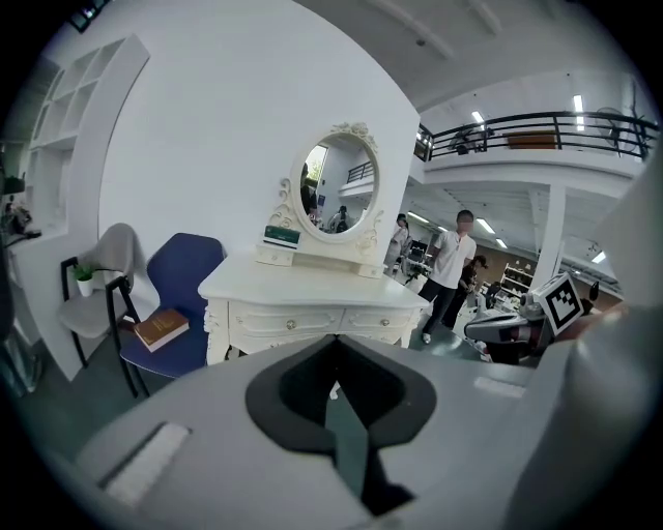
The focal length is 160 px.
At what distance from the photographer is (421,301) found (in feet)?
2.364

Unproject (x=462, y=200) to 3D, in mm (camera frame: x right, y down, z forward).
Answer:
(3359, -1624, 3205)

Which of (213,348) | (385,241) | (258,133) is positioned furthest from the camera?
(385,241)

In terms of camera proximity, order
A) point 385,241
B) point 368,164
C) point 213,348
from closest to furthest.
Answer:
point 213,348 → point 368,164 → point 385,241

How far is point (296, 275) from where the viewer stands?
650 mm

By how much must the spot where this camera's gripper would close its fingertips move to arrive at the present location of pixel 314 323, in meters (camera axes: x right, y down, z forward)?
(-0.073, 0.162, 0.422)

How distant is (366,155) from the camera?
78.9cm

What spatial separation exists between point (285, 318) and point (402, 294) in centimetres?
58.9

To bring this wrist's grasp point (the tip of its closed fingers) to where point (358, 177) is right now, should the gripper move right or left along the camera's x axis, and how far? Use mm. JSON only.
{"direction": "right", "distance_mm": 141}

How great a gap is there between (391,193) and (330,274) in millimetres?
647

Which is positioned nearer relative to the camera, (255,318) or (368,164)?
(255,318)

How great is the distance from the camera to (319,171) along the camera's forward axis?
739mm

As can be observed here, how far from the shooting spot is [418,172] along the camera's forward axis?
262.0 centimetres

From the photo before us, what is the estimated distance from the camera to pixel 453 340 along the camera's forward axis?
1826mm

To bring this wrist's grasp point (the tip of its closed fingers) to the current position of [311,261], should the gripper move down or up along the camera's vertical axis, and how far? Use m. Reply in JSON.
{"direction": "up", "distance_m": 0.061}

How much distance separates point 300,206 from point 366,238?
431 millimetres

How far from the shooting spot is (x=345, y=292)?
2.002 feet

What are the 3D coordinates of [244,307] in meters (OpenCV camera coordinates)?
(-0.256, 0.132, 0.414)

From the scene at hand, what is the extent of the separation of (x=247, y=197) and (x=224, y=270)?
384mm

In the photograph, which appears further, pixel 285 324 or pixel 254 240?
pixel 254 240

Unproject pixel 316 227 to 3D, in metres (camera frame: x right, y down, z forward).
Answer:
(-0.086, -0.191, 0.820)

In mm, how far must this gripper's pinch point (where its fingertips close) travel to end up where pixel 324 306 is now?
424

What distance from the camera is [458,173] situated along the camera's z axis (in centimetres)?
204.7

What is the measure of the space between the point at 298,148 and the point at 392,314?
896 millimetres

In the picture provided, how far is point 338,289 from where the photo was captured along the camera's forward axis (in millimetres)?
623

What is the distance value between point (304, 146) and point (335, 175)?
21.8cm

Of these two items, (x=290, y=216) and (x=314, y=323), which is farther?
(x=290, y=216)
